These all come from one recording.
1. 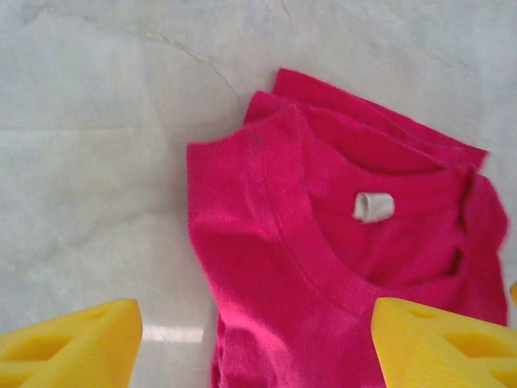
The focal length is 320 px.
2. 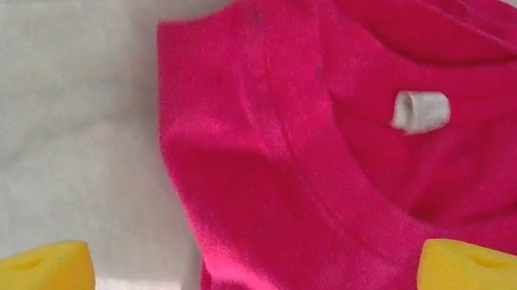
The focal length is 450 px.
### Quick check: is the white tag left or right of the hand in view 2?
right

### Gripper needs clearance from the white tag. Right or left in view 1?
left

